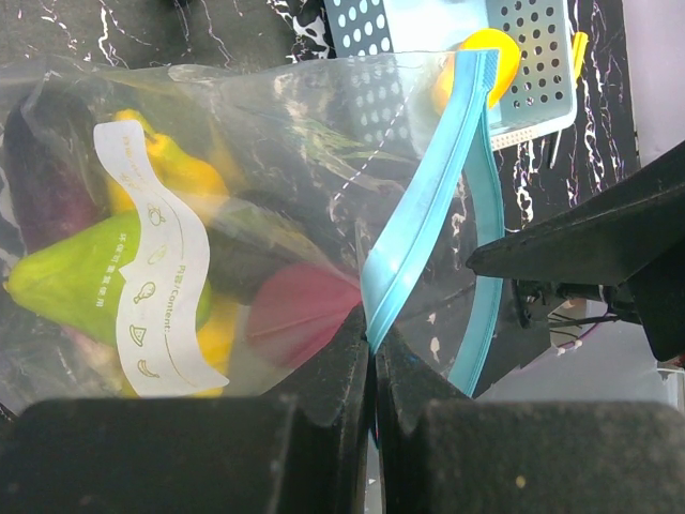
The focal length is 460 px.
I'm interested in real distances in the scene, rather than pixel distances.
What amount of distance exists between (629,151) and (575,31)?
0.674 feet

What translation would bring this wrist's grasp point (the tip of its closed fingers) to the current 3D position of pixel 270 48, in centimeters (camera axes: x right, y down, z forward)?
(-6.2, -17.3, 19.9)

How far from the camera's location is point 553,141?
1.771ft

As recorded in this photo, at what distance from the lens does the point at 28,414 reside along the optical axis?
35 millimetres

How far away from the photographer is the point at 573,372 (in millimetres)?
608

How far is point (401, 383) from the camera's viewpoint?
0.083m

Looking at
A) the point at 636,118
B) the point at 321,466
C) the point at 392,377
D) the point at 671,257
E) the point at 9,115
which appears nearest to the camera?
the point at 321,466

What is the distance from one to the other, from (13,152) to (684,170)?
314 mm

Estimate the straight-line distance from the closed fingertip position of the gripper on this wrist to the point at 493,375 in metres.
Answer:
0.416

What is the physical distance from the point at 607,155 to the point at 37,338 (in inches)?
26.10

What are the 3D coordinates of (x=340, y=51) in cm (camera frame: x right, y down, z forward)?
(-0.1, -16.0, 36.2)

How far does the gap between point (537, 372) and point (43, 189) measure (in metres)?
0.538

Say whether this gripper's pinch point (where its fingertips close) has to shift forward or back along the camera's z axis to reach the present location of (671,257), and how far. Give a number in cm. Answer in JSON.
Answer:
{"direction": "forward", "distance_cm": 2.6}

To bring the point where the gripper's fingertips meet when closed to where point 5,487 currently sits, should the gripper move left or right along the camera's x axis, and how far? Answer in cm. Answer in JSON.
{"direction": "left", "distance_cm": 3.1}

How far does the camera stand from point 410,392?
0.079 m

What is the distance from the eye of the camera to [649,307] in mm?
183

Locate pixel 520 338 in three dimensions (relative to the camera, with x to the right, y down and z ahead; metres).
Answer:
(0.212, 0.098, 0.535)

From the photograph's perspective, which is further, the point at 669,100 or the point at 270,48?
the point at 669,100

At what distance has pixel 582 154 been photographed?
0.579 meters

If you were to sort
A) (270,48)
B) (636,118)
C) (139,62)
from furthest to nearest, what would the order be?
(636,118) → (270,48) → (139,62)

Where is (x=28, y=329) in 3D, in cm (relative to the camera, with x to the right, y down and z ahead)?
(-16.6, 3.8, 25.6)

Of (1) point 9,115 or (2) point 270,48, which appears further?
(2) point 270,48

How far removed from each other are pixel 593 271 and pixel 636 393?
0.689m

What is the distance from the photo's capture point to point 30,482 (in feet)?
0.103

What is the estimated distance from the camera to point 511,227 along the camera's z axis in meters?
0.511

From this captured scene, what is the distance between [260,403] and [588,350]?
69.7cm
